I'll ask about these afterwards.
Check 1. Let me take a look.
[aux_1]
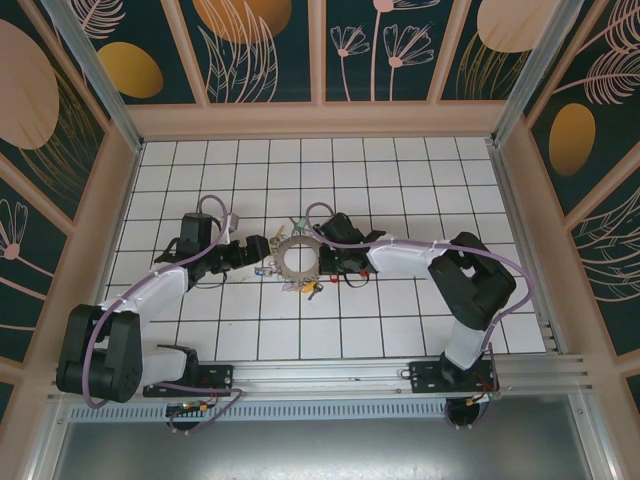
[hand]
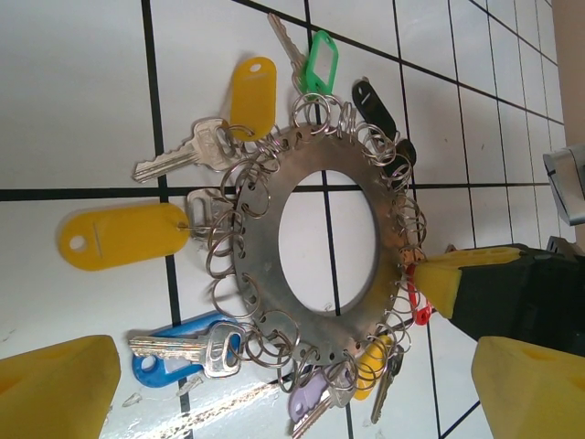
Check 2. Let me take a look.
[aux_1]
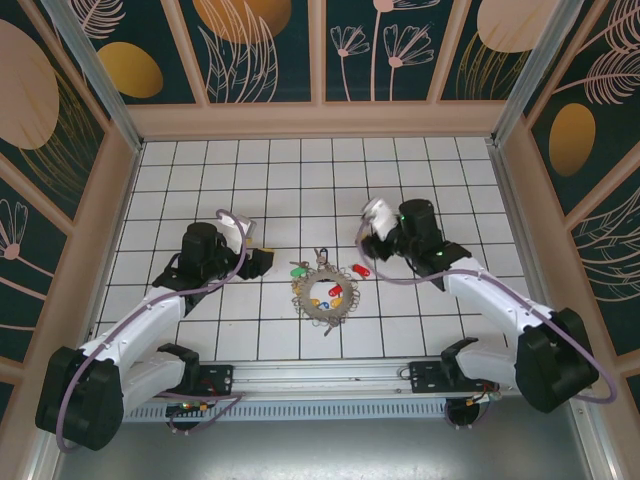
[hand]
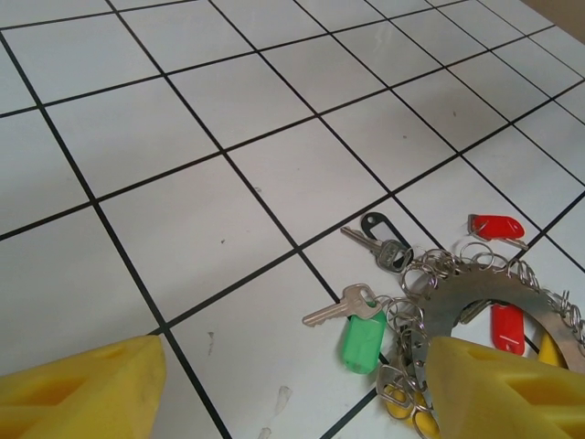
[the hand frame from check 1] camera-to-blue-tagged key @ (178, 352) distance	0.153 metres
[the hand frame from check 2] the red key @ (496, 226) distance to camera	0.297 metres
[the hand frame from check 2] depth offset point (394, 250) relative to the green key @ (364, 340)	0.043 metres
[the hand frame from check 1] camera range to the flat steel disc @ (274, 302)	0.186 metres
